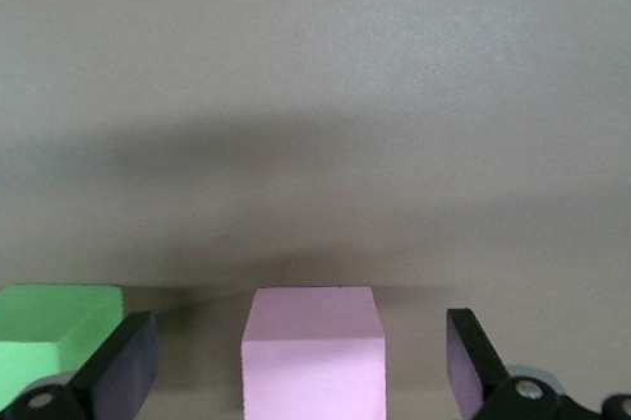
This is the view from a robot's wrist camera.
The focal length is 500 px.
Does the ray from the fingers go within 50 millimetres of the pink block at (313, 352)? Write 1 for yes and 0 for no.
1

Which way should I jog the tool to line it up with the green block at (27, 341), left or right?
Left.

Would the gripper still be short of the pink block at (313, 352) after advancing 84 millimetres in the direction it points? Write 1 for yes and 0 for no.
0

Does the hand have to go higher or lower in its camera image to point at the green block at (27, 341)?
Down.

